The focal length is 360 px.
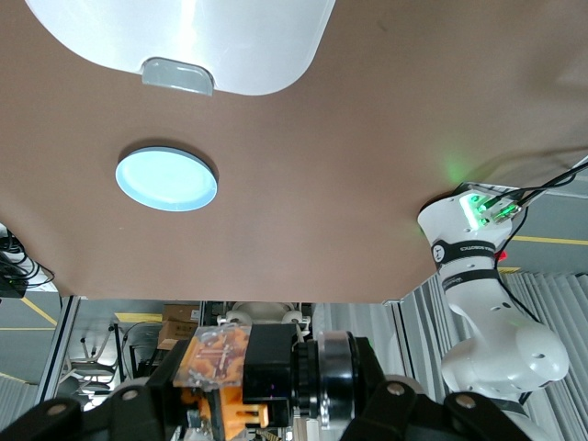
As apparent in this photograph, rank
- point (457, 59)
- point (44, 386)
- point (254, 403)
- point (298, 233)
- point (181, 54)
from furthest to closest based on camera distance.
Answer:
1. point (44, 386)
2. point (298, 233)
3. point (457, 59)
4. point (181, 54)
5. point (254, 403)

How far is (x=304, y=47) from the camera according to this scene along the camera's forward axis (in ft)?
1.046

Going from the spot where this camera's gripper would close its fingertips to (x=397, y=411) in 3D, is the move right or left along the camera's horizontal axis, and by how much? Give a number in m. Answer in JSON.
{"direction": "right", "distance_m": 0.039}

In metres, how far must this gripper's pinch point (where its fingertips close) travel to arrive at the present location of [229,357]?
0.036

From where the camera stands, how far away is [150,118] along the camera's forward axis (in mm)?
563

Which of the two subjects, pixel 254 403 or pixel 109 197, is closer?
pixel 254 403

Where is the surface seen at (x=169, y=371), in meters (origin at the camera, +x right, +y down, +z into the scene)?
(-0.045, 0.053, 0.126)

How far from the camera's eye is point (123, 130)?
581mm

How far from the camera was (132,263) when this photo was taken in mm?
990

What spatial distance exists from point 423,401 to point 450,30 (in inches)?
19.76

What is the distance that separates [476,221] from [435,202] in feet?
0.315

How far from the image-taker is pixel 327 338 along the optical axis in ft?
0.445

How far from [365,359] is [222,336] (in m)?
0.057

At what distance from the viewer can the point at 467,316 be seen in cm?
64.2

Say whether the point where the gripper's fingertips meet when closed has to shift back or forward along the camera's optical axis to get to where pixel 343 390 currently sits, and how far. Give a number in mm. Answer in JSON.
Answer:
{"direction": "back", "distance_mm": 41}

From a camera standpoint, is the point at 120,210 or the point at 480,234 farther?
the point at 120,210

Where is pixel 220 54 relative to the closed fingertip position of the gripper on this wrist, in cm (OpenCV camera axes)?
(-5.8, -21.1, 15.5)

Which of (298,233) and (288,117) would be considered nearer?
(288,117)

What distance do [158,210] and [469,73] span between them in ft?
2.127

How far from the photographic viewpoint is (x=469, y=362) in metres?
0.607

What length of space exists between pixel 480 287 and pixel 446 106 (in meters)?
0.330

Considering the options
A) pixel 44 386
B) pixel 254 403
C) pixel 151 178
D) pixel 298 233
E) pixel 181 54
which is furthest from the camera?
pixel 44 386

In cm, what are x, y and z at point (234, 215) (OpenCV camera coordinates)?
(-14.0, -1.5, 81.3)

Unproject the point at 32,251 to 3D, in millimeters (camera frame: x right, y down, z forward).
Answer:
(-675, 75, 902)

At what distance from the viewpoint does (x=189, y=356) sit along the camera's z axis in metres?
0.134

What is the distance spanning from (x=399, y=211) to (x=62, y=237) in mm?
811

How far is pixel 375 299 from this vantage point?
1364 millimetres
